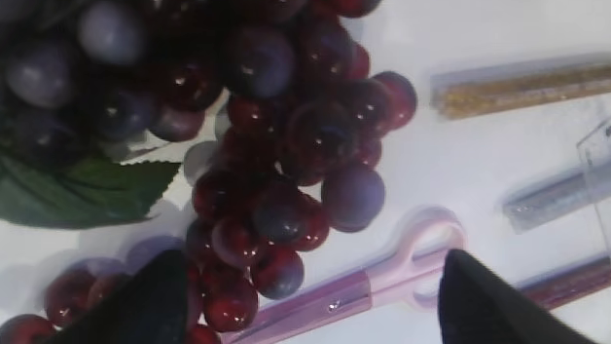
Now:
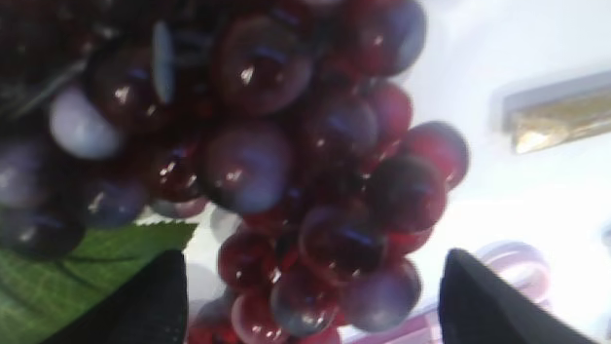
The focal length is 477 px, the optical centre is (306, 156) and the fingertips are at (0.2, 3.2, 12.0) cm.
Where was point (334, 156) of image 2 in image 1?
[323, 69]
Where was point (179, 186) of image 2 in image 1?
[188, 97]
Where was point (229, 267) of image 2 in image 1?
[203, 201]
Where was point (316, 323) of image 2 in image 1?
[292, 231]
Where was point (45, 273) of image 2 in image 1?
[49, 186]
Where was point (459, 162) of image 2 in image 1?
[409, 103]
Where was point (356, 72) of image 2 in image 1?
[332, 13]
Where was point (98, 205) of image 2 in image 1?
[117, 108]
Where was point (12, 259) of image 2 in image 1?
[21, 168]
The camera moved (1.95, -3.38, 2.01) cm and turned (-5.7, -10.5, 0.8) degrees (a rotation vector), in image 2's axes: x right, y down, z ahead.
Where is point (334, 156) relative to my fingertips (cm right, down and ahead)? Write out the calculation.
Match in image 1: (323, 69)
Lens distortion: small
Without the rotation = (323, 69) rotated by (5.7, 10.5, -0.8) degrees = (412, 15)
Disparity in y = 15 - 156 = -141 px
Pixels from centre = 15 - 156 = -141 px
Depth = (focal length * move down - pixels from centre * move ahead) / disparity = (477 * (-3.38) - (-141) * 2.01) / (-141) = (-1612.26 - (-283.41)) / (-141) = -1328.85 / (-141) = 9.4 cm
Right of the camera = (x - centre x) * depth / focal length = (334 - 306) * 9.4 / 477 = 0.6 cm
Down from the camera = (y - centre y) * depth / focal length = (156 - 156) * 9.4 / 477 = 0.0 cm
Offset = (right, down, depth) - fingertips = (0.6, 0.0, 9.4) - (0.2, 3.2, 12.0) = (0.4, -3.2, -2.6) cm
Between the fingers? no
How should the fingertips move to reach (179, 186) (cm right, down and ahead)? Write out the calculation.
Match in image 1: (188, 97)
Lens distortion: small
Without the rotation = (188, 97) rotated by (5.7, 10.5, -0.8) degrees = (275, 51)
Disparity in y = 51 - 186 = -135 px
Pixels from centre = 51 - 156 = -105 px
Depth = (focal length * move down - pixels from centre * move ahead) / disparity = (477 * (-3.38) - (-105) * 2.01) / (-135) = (-1612.26 - (-211.05)) / (-135) = -1401.21 / (-135) = 10.4 cm
Right of the camera = (x - centre x) * depth / focal length = (179 - 306) * 10.4 / 477 = -2.8 cm
Down from the camera = (y - centre y) * depth / focal length = (186 - 156) * 10.4 / 477 = 0.7 cm
Offset = (right, down, depth) - fingertips = (-2.8, 0.7, 10.4) - (0.2, 3.2, 12.0) = (-3.0, -2.5, -1.6) cm
Between the fingers? no
